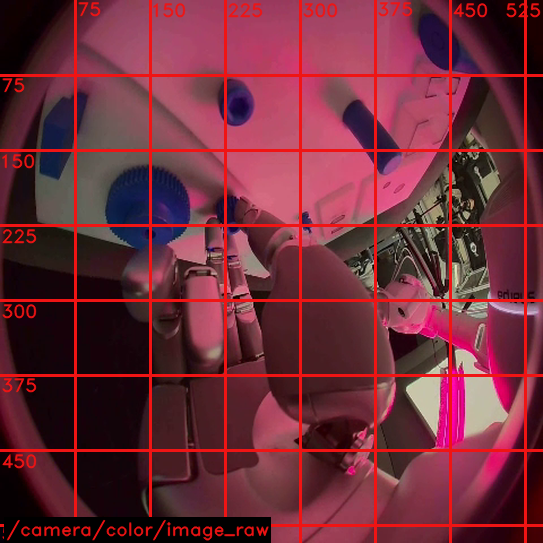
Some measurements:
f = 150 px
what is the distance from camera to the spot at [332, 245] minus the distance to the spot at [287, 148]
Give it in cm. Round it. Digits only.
26

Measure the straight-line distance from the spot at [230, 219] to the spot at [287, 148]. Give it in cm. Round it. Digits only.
6

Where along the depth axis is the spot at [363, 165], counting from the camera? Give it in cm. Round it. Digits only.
13

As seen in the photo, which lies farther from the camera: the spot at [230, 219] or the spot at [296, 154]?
spot at [230, 219]

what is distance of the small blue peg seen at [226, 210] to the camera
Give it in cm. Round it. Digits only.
11

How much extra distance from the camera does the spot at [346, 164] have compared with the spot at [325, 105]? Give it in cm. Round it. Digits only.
6

